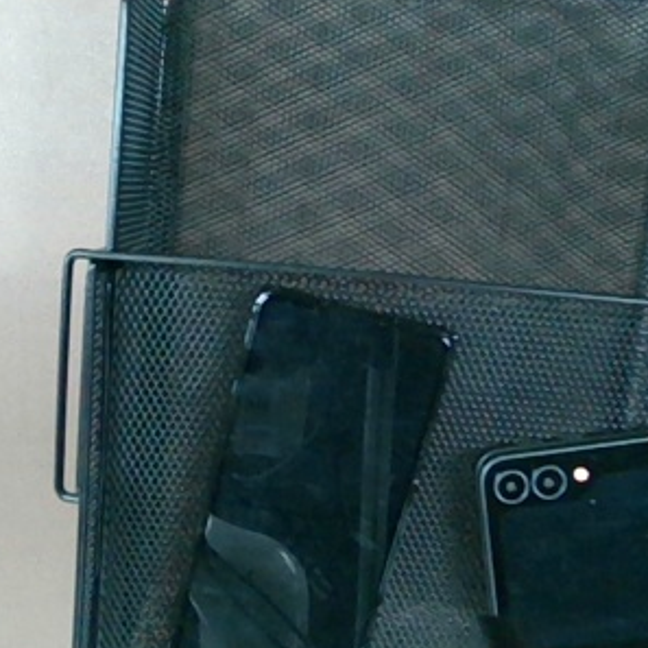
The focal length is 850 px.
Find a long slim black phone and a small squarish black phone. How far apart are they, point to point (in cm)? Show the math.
Long slim black phone: at (313, 500), depth ≈ 31.4 cm
Small squarish black phone: at (583, 550), depth ≈ 29.8 cm
Offset across the image ≈ 9.7 cm
Depth offset = 31.4 − 29.8 = 1.6 cm
Total distance = √(offset across the image² + depth offset²) = √(9.7² + 1.6²) = 9.8 cm
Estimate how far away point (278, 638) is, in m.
0.321
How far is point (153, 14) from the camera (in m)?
0.331
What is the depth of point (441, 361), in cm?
30.6
